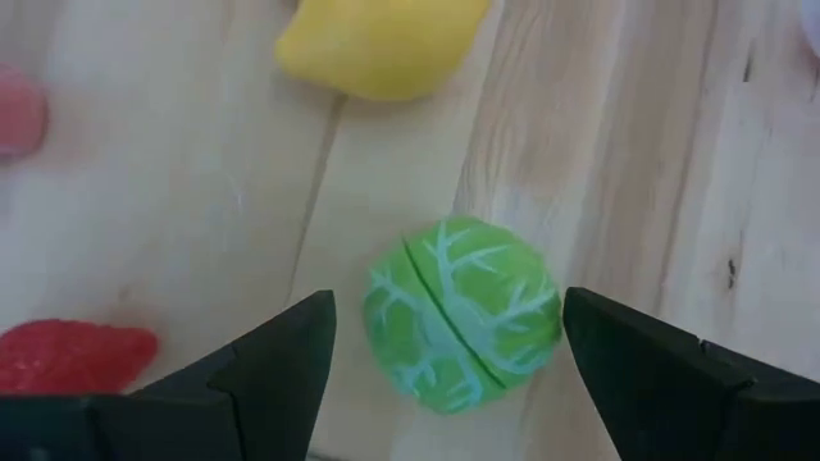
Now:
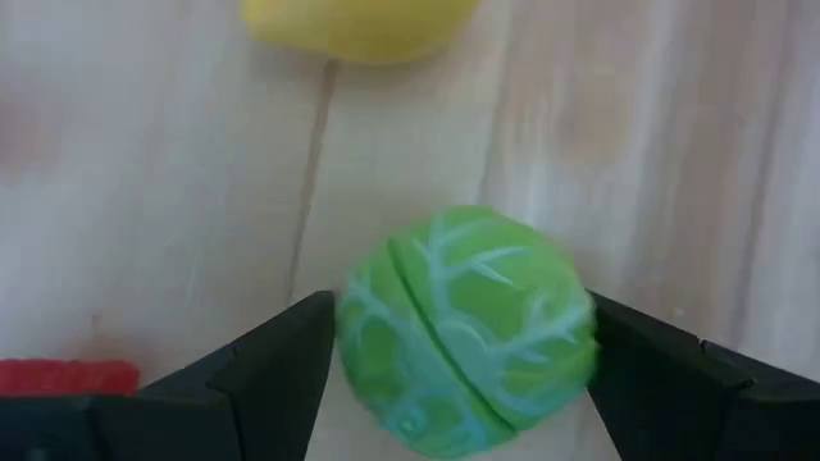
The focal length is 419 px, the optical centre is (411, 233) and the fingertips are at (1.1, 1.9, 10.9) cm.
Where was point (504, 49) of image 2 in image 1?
[479, 98]
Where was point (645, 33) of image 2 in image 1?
[591, 93]
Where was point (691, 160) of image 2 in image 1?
[623, 192]
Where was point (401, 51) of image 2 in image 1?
[406, 91]
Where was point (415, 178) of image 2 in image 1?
[402, 195]
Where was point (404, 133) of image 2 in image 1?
[394, 159]
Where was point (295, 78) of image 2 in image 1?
[308, 109]
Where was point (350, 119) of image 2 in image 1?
[351, 146]
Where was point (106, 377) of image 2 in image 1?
[130, 344]
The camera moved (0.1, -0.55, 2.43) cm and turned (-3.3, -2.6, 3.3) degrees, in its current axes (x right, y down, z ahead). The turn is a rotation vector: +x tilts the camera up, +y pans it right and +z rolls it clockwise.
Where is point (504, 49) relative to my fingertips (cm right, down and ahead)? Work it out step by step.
In image 1: (479, 98)
Lens distortion: small
Without the rotation = (479, 98) rotated by (3.3, 2.6, -3.3) degrees = (491, 65)
Parallax in y = 65 - 49 = 16 px
Pixels from centre = 65 - 233 = -168 px
Depth = (focal length · move down - pixels from centre · move ahead) / parallax = (419 · (-0.55) - (-168) · 2.43) / 16 = (-230.45 - (-408.24)) / 16 = 177.79 / 16 = 11.1 cm
Right of the camera = (x - centre x) · depth / focal length = (504 - 411) · 11.1 / 419 = 2.5 cm
Down from the camera = (y - centre y) · depth / focal length = (49 - 233) · 11.1 / 419 = -4.9 cm
From the fingertips = (right, down, depth) - fingertips = (2.5, -4.9, 11.1) - (1.1, 1.9, 10.9) = (1.4, -6.8, 0.2) cm
Between the fingers? no
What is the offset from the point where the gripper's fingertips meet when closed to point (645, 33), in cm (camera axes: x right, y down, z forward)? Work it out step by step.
In image 1: (591, 93)
Lens distortion: small
Without the rotation = (591, 93) rotated by (3.3, 2.6, -3.3) degrees = (609, 51)
Parallax in x = 609 - 645 = -36 px
Pixels from centre = 609 - 411 = 198 px
Depth = (focal length · move right - pixels from centre · move ahead) / parallax = (419 · 0.1 - 198 · 2.43) / (-36) = (41.9 - 481.14) / (-36) = -439.24 / (-36) = 12.2 cm
Right of the camera = (x - centre x) · depth / focal length = (645 - 411) · 12.2 / 419 = 6.8 cm
Down from the camera = (y - centre y) · depth / focal length = (33 - 233) · 12.2 / 419 = -5.8 cm
From the fingertips = (right, down, depth) - fingertips = (6.8, -5.8, 12.2) - (1.1, 1.9, 10.9) = (5.7, -7.7, 1.3) cm
Between the fingers? no
